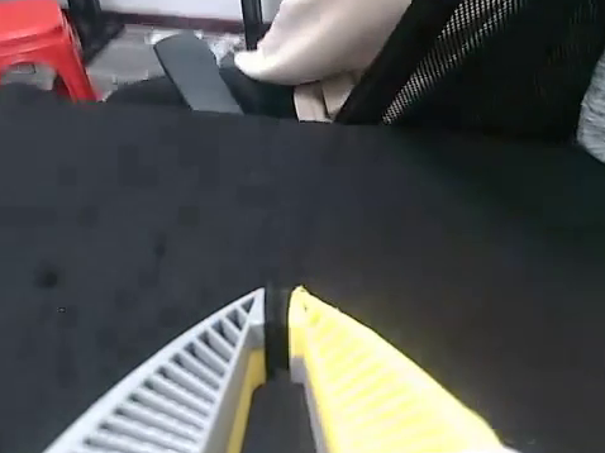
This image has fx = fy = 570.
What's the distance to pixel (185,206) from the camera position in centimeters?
42.1 cm.

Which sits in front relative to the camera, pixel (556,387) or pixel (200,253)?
Pixel (556,387).

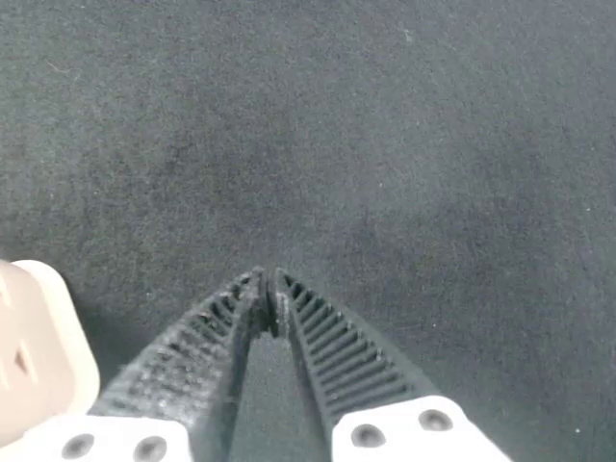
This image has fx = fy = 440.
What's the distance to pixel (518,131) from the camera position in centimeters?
22.2 cm.

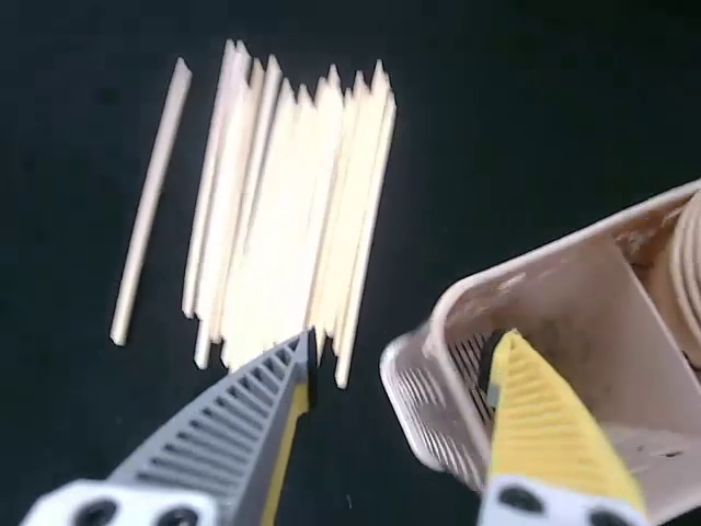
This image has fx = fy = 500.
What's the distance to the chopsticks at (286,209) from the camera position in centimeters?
30.8 cm.

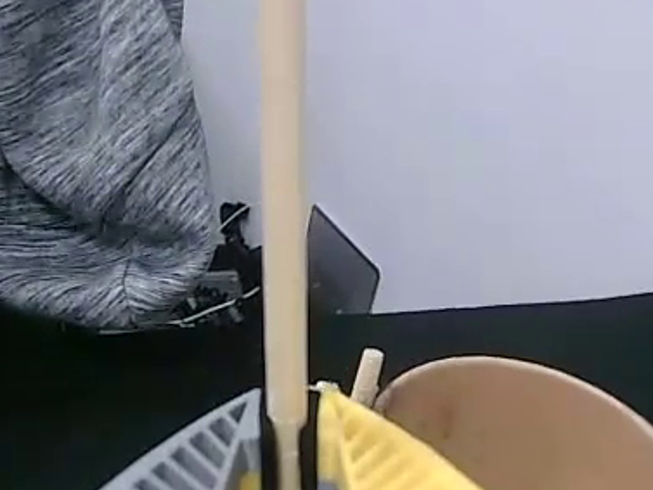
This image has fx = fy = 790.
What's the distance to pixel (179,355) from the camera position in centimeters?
45.8 cm.

